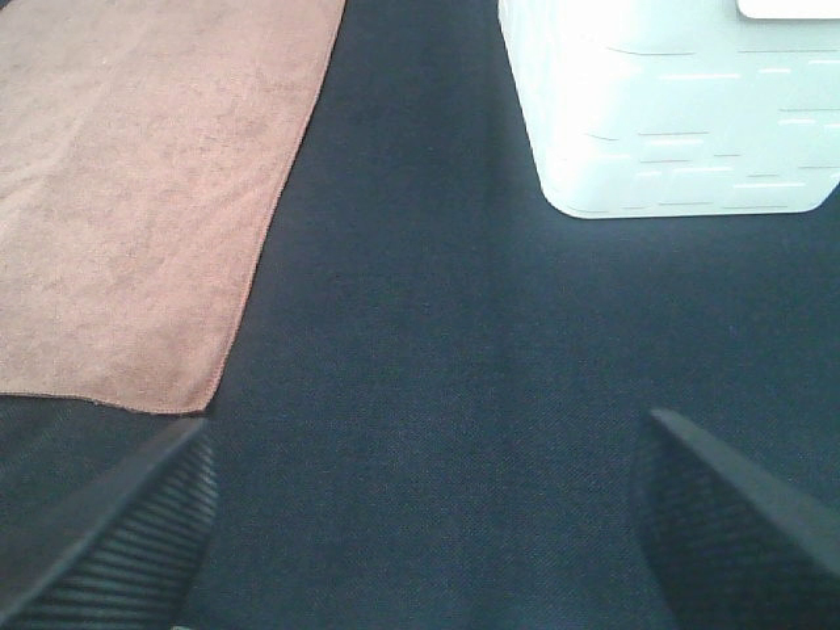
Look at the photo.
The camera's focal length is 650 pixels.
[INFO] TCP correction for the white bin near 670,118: Right 15.0 cm / up 3.0 cm.
